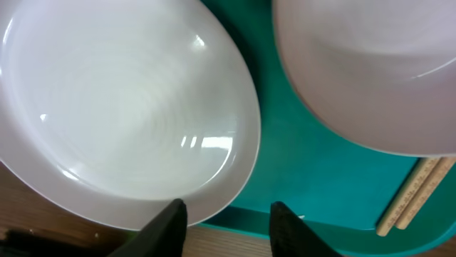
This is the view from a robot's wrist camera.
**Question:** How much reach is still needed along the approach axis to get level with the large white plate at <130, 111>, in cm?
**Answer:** ~7.6 centimetres

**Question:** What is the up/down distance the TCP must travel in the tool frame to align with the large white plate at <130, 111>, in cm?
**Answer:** up by 1.4 centimetres

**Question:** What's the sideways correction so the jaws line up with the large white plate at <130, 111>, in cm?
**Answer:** left by 6.6 centimetres

